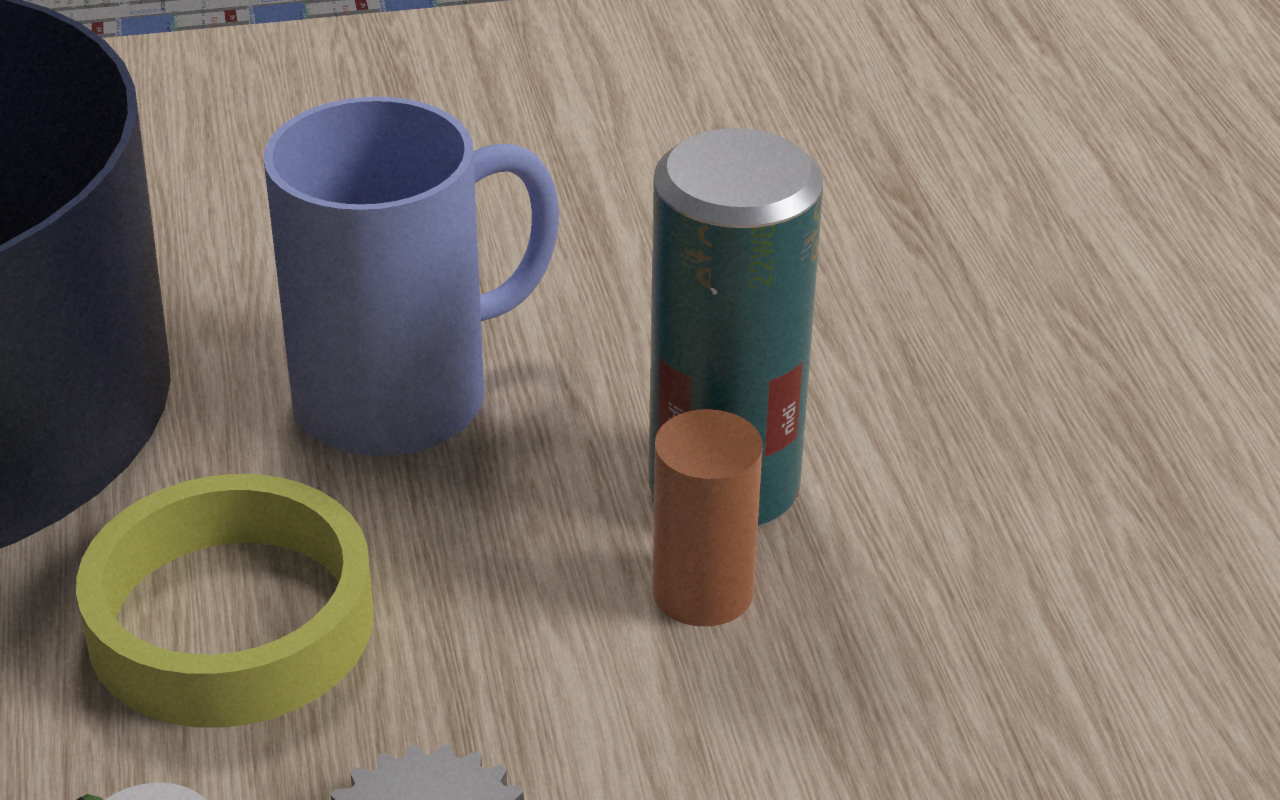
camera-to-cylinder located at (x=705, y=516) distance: 676 millimeters
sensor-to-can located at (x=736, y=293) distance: 673 millimeters
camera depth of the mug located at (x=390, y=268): 721 millimeters
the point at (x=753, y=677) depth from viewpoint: 689 millimeters
